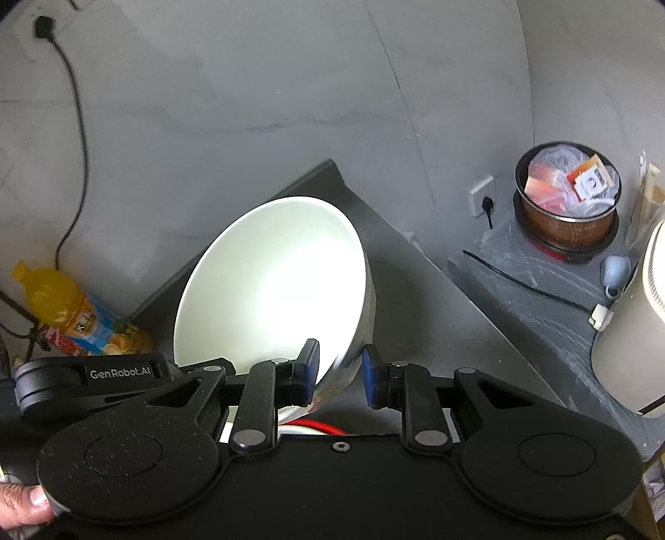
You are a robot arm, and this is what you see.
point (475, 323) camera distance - 27 cm
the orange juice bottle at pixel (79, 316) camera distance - 31 cm
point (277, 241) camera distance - 19 cm
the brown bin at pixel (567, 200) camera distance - 42 cm
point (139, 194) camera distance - 34 cm
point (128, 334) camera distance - 39 cm
